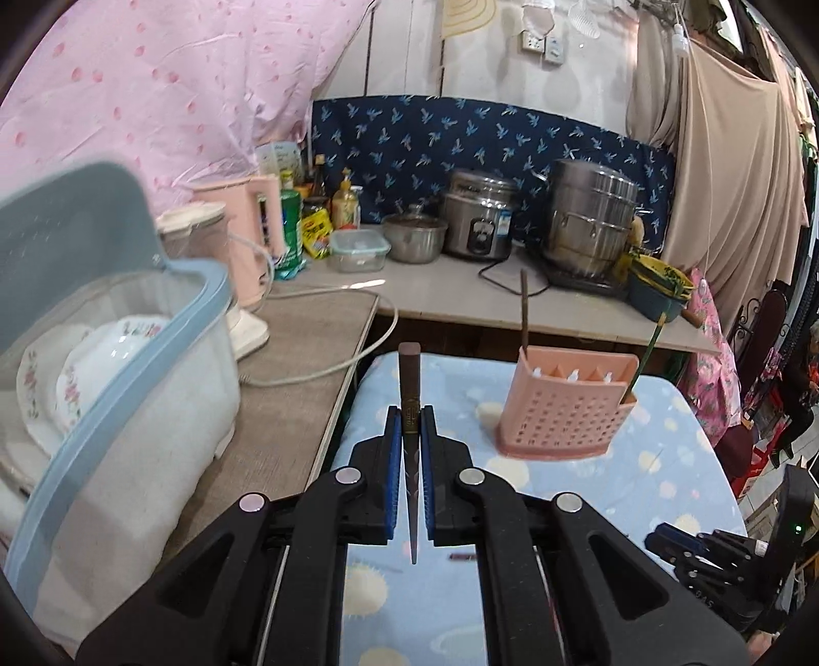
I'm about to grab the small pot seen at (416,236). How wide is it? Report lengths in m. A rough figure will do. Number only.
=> 0.18
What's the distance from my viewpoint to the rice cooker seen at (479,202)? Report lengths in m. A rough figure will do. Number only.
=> 0.81
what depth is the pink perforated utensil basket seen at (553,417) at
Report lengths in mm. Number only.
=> 350
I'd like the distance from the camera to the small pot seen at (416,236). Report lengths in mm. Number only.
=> 813
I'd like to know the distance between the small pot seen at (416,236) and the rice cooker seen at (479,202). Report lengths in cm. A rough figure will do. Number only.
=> 20
